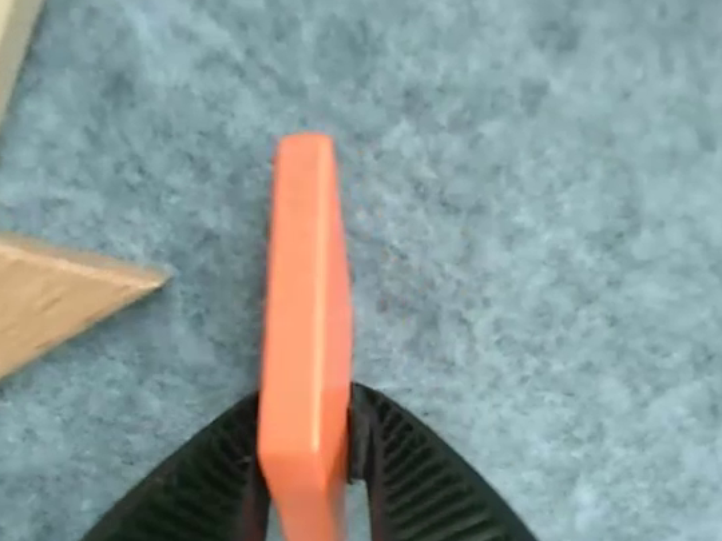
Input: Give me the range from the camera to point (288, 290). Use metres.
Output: Maybe 0.093 m.
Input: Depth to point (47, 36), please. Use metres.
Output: It's roughly 0.124 m from the lens.
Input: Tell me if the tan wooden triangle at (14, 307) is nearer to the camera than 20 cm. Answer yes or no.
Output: yes
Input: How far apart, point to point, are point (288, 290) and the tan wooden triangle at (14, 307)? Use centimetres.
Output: Around 6.5 cm.
